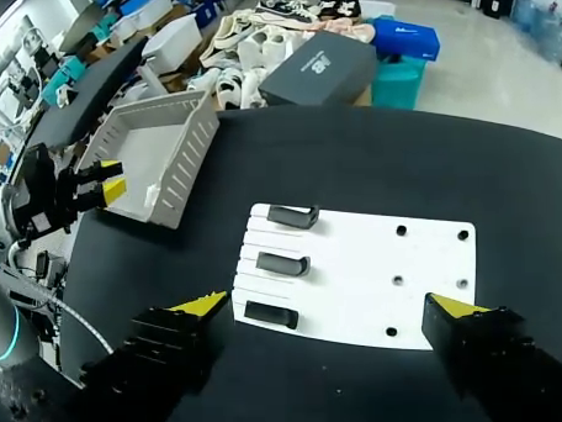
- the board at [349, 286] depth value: 28 centimetres
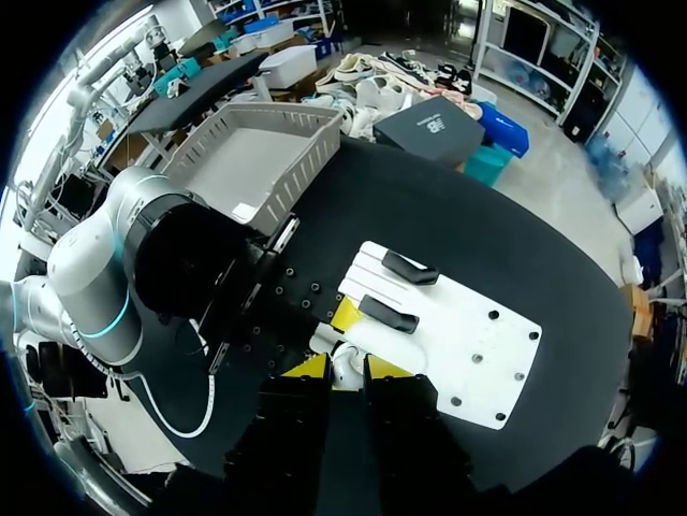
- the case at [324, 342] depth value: 27 centimetres
